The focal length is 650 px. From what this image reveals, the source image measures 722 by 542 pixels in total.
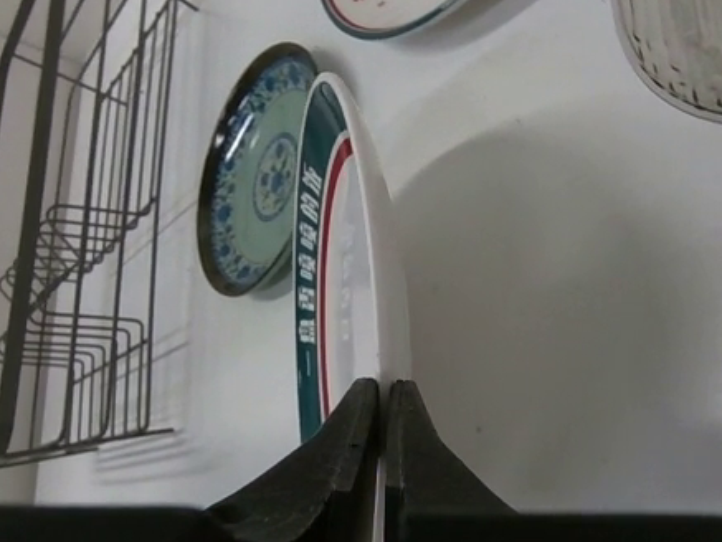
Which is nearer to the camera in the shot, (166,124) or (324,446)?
(324,446)

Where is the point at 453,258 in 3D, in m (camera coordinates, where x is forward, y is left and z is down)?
(0.262, -0.038, -0.005)

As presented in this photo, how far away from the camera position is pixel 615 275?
0.199 metres

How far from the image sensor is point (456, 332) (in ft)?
0.826

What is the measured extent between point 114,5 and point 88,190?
306mm

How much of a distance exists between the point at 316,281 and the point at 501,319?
0.081 metres

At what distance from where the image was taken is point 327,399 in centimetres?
26.7

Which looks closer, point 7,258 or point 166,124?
point 166,124

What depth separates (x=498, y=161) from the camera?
0.252 metres

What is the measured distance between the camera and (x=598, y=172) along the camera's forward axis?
21.3 cm

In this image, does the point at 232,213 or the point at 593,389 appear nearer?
the point at 593,389

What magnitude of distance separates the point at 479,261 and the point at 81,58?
856 millimetres

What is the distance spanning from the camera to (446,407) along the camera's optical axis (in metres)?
0.248

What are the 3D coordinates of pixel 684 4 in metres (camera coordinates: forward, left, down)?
(0.197, -0.100, -0.082)

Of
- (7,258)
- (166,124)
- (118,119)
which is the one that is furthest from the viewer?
(7,258)

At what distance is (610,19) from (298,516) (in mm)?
209

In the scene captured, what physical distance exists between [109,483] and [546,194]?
477 mm

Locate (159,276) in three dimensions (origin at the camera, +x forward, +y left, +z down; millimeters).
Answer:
(542, 163, 5)

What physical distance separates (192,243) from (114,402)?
18.3cm

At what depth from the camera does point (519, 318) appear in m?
0.228

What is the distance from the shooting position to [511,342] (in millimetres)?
228

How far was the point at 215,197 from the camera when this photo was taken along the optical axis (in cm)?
44.6

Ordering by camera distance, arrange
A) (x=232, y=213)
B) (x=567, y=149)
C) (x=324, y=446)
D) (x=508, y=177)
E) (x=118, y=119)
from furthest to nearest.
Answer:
(x=118, y=119), (x=232, y=213), (x=508, y=177), (x=567, y=149), (x=324, y=446)
